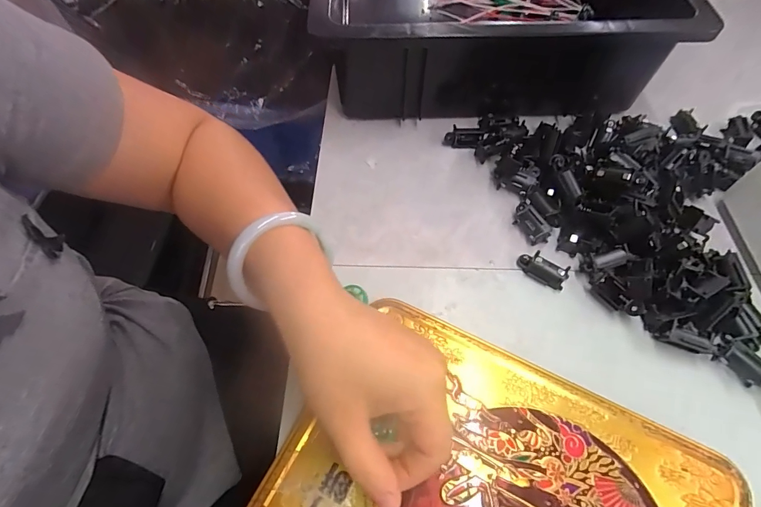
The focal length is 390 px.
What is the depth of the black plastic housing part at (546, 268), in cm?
28.5
